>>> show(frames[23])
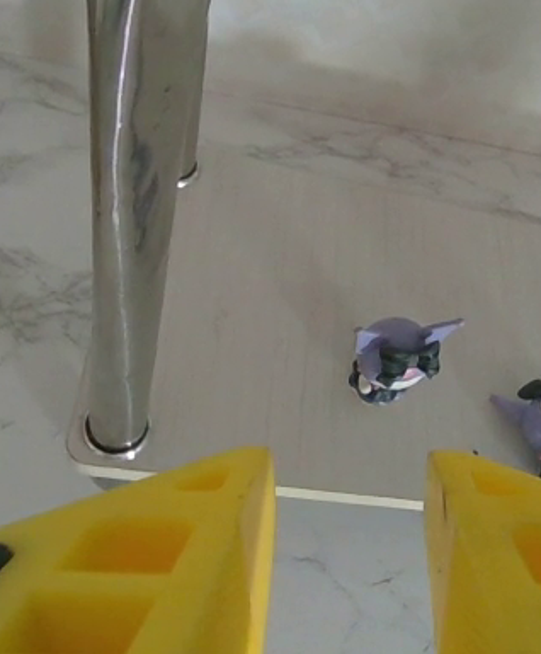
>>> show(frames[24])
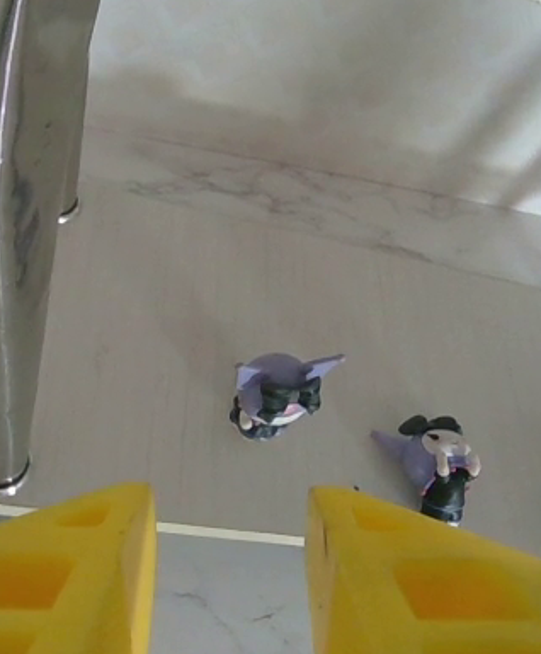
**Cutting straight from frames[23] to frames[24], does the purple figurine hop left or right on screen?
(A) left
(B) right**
(A) left

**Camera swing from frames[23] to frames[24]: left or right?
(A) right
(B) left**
(A) right

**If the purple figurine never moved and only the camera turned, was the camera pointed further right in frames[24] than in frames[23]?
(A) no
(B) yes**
(B) yes

